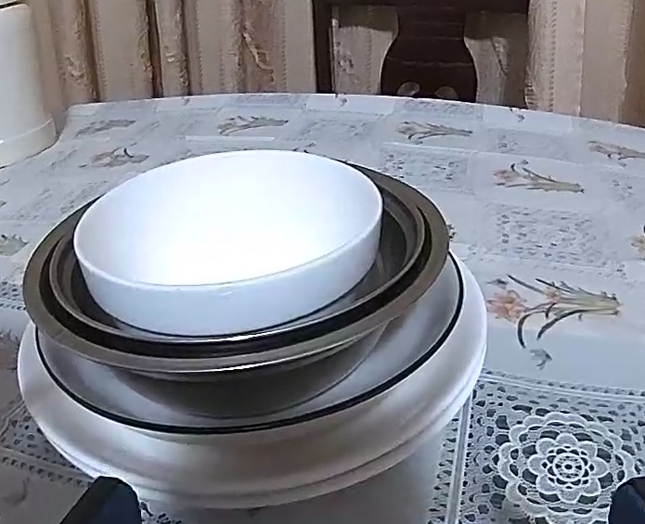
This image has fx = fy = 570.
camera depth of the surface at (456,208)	16 inches
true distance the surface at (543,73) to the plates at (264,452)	30 inches
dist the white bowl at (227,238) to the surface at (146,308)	3 inches
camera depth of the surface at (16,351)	11 inches
